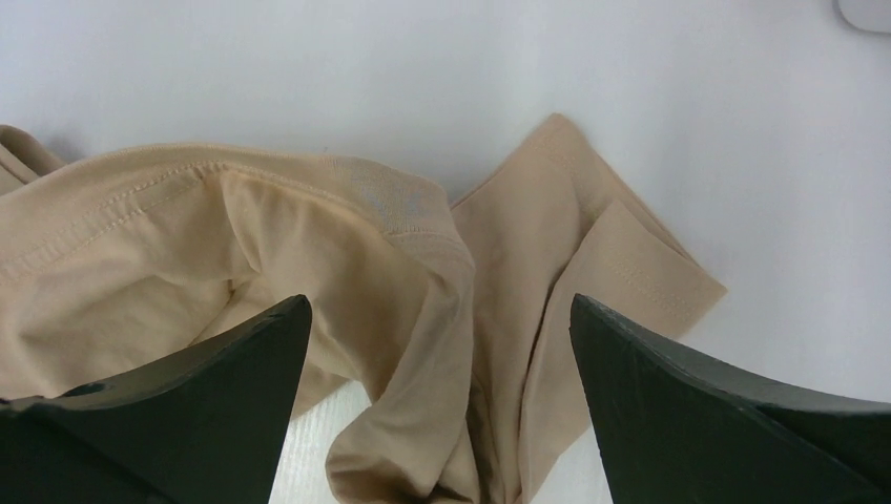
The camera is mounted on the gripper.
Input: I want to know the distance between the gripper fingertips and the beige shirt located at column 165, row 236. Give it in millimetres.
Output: Distance is 108 mm.
